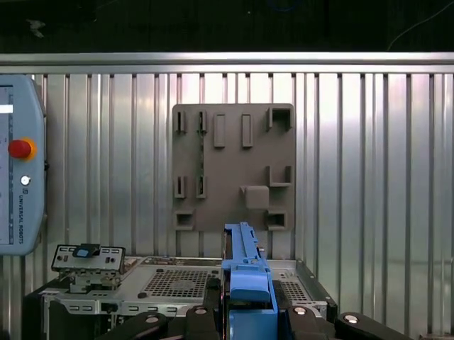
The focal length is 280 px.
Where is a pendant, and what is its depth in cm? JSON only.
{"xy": [21, 163], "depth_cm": 44.8}
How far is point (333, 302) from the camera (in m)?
0.320
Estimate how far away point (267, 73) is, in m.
0.487
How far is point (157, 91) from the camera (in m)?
0.489
